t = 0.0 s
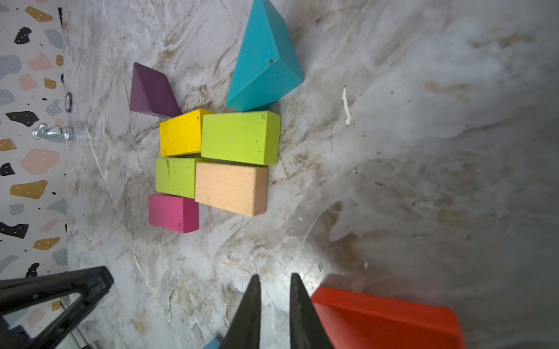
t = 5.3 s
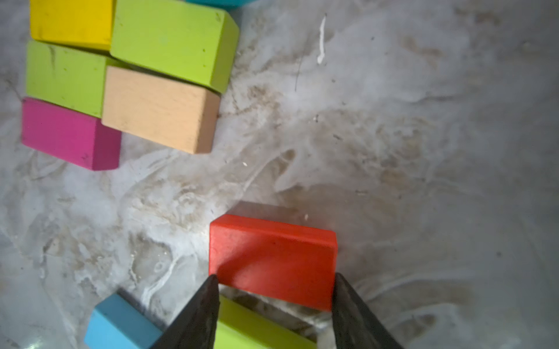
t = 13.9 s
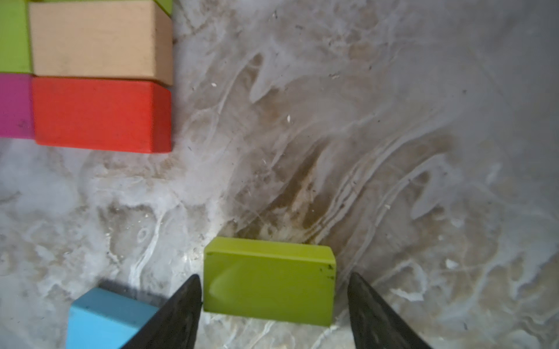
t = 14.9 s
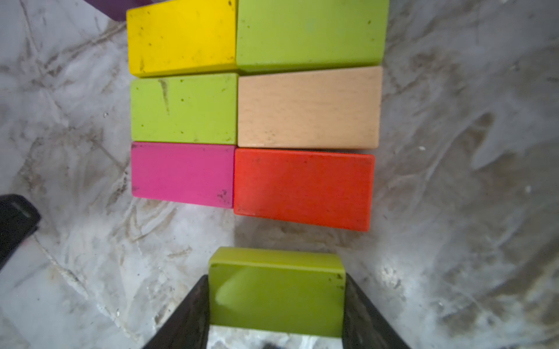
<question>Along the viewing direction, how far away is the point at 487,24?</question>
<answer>about 7.6 centimetres</answer>
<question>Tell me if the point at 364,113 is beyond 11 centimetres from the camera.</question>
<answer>no</answer>
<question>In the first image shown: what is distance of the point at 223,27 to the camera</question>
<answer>about 15.4 centimetres</answer>
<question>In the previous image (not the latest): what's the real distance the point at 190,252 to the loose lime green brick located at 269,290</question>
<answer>about 4.8 centimetres</answer>
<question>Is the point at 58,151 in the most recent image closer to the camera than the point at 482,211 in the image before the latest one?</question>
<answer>no</answer>
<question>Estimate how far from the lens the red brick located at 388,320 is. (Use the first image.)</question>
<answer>about 8.2 centimetres</answer>
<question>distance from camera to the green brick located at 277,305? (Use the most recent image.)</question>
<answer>about 8.5 centimetres</answer>
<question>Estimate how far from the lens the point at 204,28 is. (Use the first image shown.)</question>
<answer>about 16.7 centimetres</answer>
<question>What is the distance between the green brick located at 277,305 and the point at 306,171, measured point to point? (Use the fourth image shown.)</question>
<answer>about 5.5 centimetres</answer>
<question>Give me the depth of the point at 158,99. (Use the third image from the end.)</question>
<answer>about 9.5 centimetres</answer>
